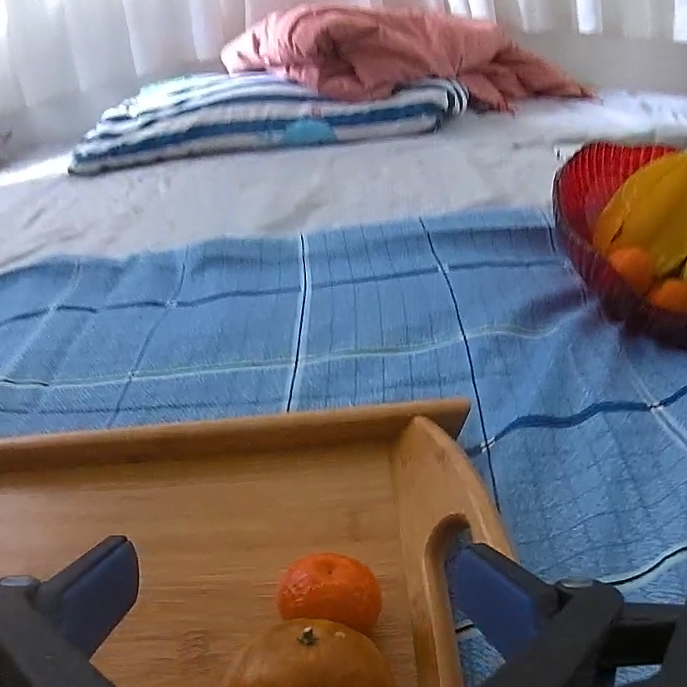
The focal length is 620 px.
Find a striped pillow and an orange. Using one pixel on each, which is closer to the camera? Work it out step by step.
Striped pillow: pixel (203, 112), depth ~ 99.4 cm
Orange: pixel (323, 585), depth ~ 20.7 cm
Depths: 20.7 < 99.4
Answer: orange
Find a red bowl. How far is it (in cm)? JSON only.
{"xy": [595, 172], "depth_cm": 43.9}
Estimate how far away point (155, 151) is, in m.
1.013
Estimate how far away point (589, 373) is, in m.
0.334
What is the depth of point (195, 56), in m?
1.388
